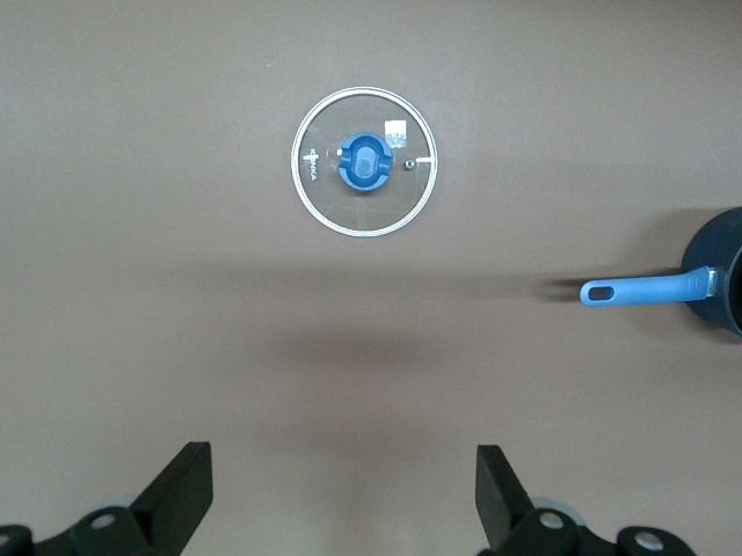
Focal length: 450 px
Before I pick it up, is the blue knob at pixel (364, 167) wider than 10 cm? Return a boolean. false
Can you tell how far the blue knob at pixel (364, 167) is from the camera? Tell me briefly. Along the camera's viewing axis, the blue knob at pixel (364, 167) is 0.488 m out.
